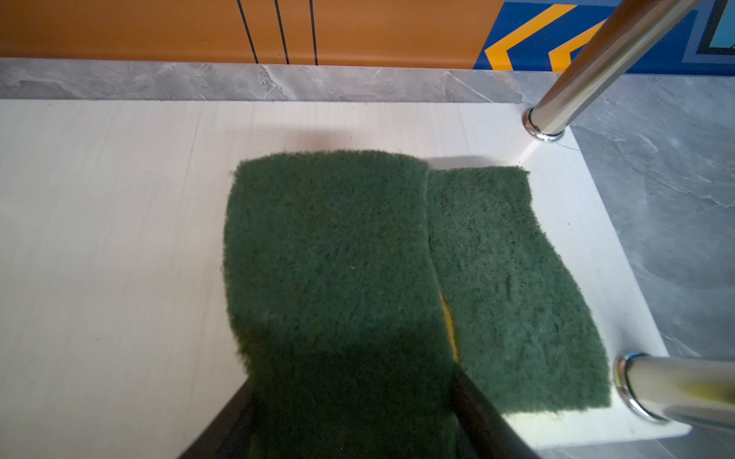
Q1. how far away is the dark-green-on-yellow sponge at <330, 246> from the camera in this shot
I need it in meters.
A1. About 0.083 meters from the camera.

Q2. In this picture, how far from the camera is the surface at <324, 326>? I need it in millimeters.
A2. The depth is 76 millimeters.

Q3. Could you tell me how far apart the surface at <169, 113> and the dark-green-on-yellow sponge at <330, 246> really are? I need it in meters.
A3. approx 0.172 meters

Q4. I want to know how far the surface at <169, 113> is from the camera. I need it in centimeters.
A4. Around 17.7 centimeters.

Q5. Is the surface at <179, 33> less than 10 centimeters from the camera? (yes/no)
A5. no

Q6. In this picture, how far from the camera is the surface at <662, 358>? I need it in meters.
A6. Looks like 0.121 meters.

